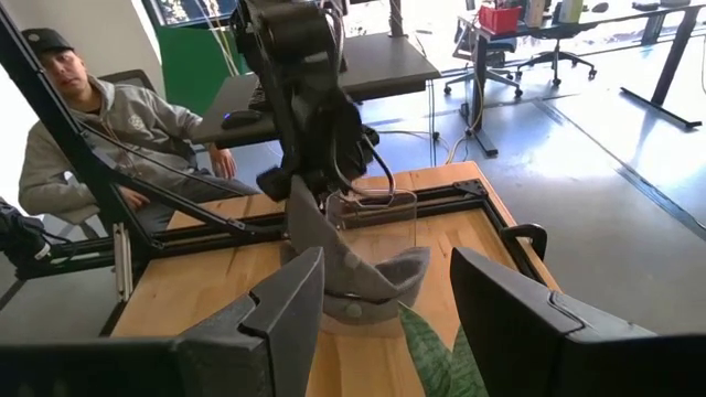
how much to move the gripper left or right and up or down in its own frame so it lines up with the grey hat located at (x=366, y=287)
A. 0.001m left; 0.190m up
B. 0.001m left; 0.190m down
B
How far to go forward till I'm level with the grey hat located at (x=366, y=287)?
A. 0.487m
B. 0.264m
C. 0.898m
B
